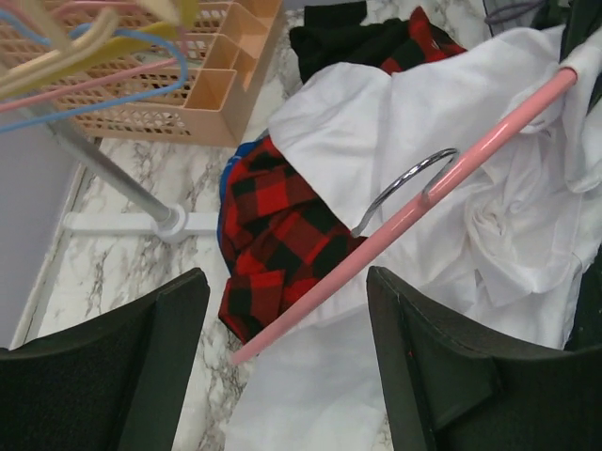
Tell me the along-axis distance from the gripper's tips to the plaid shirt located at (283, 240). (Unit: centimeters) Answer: About 17.6 centimeters
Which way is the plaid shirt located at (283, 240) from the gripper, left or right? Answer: Left
